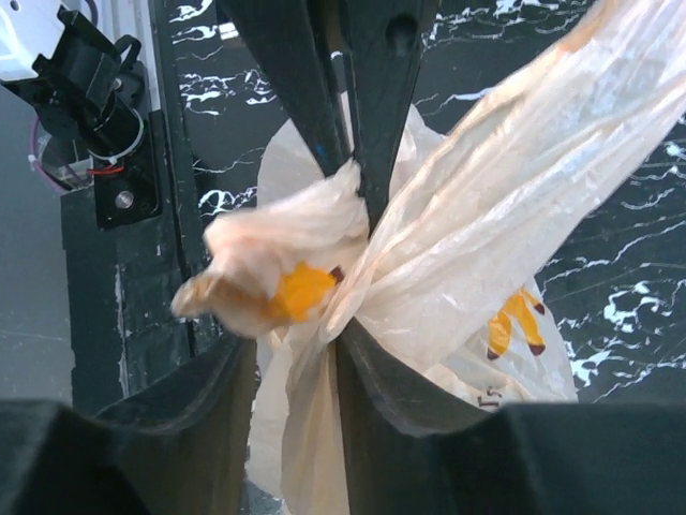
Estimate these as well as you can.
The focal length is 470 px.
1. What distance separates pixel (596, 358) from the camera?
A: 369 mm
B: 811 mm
A: 369 mm
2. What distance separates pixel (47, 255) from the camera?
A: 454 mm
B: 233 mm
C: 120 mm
A: 454 mm
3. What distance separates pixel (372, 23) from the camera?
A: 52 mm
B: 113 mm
B: 113 mm
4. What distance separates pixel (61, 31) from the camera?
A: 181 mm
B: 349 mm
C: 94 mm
B: 349 mm
